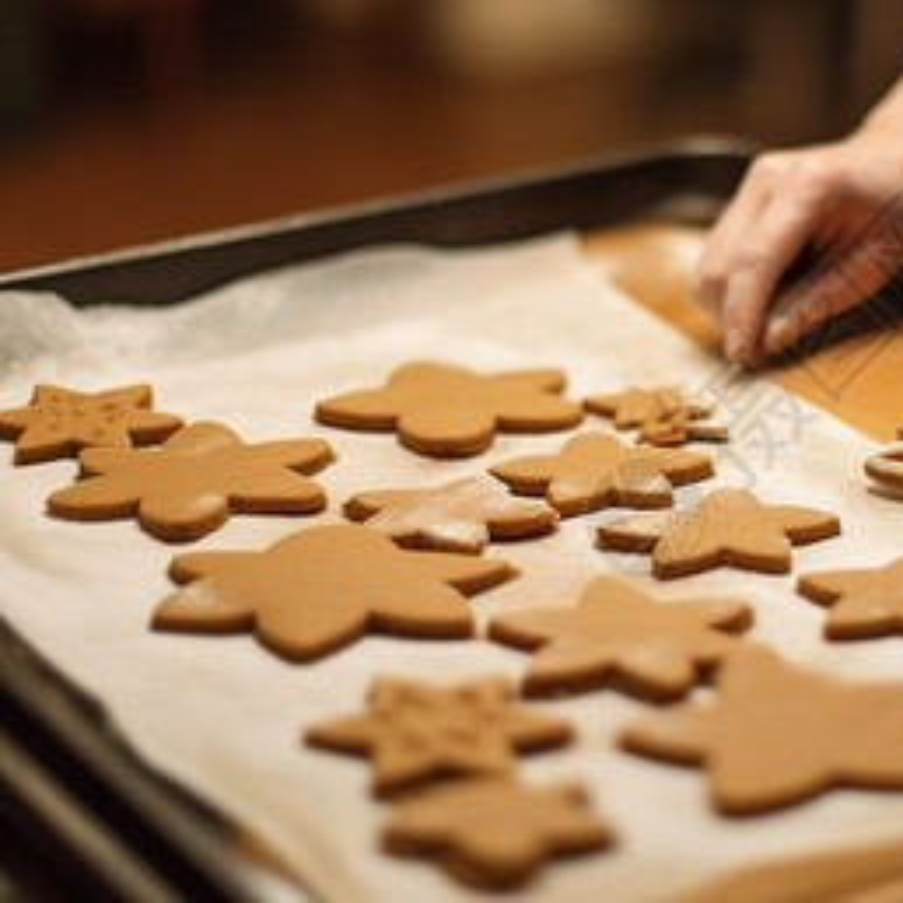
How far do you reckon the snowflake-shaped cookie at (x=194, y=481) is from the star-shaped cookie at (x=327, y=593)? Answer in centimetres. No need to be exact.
approx 9 centimetres
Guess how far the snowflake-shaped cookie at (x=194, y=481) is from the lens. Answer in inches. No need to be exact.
Around 38 inches.
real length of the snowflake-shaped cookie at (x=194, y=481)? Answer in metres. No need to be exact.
Around 0.09 metres, longest side.
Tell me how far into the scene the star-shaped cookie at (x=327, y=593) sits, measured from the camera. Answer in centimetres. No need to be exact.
Somewhere near 90 centimetres.
